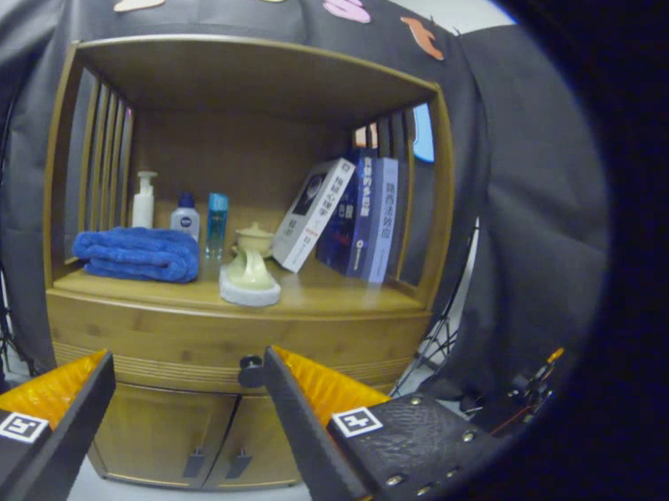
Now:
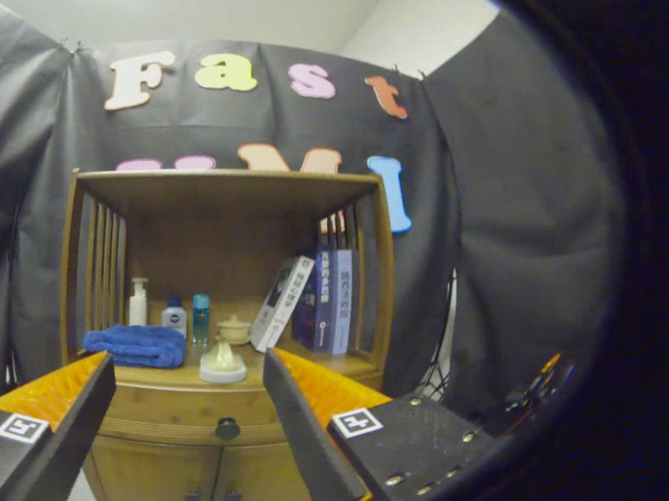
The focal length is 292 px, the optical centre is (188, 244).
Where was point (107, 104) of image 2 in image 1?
[117, 7]
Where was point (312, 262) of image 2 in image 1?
[352, 167]
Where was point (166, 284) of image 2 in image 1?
[177, 183]
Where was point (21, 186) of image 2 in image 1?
[17, 87]
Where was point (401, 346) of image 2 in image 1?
hidden
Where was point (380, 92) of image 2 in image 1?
[417, 32]
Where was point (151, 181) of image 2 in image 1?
[169, 48]
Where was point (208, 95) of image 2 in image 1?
[232, 1]
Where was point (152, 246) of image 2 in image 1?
[163, 143]
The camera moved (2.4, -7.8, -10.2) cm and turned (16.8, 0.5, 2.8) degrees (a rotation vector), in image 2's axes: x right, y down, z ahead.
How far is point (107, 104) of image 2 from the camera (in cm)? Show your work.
In image 1: (117, 7)
Lens distortion: too large to triangulate
Estimated depth ≈ 97.8 cm
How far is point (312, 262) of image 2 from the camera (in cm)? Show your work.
In image 1: (352, 167)
Lens distortion: too large to triangulate
Estimated depth ≈ 59.8 cm
